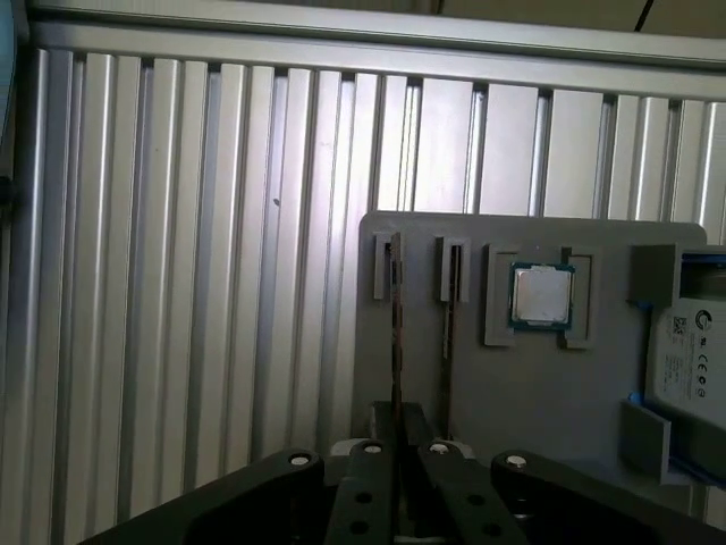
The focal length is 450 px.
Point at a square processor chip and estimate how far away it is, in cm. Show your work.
Position in the image: (540, 298)
Opposite edges: (539, 328), (543, 265)
Apparent span = sqrt((543 - 539)**2 + (328 - 265)**2) = 63 px
Actual span ~ 3.6 cm
Distance = focal length * actual span / apparent span = 450 * 3.6 / 63 = 25.7 cm
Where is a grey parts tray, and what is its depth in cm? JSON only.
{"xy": [542, 392], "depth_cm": 26.5}
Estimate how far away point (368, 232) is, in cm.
26.2
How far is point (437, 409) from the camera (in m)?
0.264
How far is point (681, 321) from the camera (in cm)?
23.4
